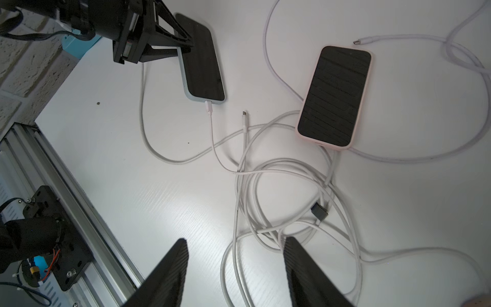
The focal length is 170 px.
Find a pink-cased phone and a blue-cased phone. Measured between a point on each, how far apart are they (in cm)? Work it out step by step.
Pink-cased phone: at (335, 97), depth ≈ 25.7 cm
Blue-cased phone: at (203, 67), depth ≈ 30.4 cm
Gap across the image ≈ 21.5 cm
Depth gap = 30.4 - 25.7 = 4.7 cm
Straight-line distance = √(gap across the image² + depth gap²) = √(21.5² + 4.7²) = 22.0 cm
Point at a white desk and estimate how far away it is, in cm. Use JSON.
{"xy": [133, 198], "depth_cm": 31.8}
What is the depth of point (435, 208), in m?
0.21
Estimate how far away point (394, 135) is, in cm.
24.1
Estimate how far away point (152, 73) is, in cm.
37.0
